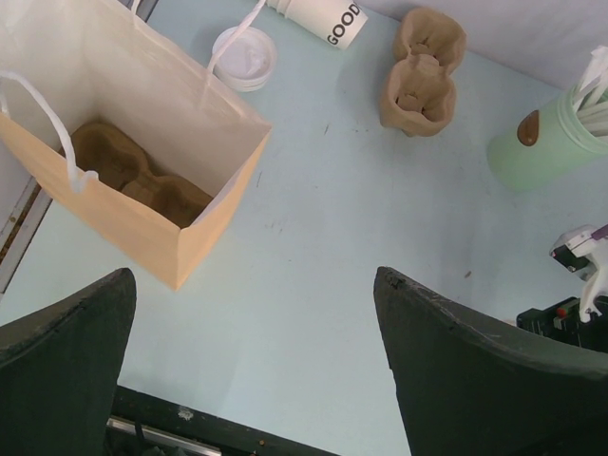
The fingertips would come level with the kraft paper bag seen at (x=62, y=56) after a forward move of 11 in.
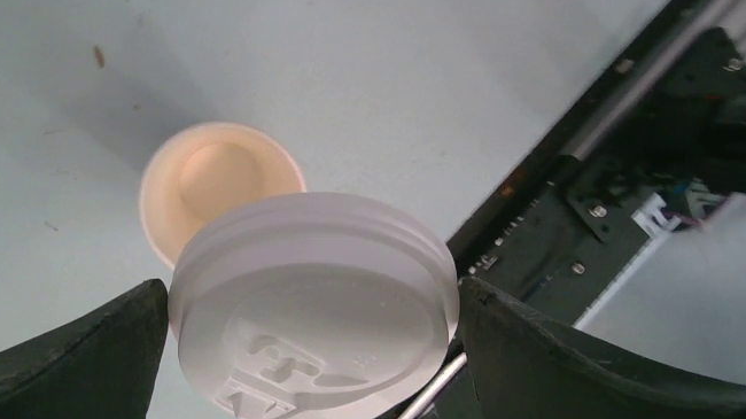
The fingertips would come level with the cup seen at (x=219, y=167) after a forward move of 7 in.
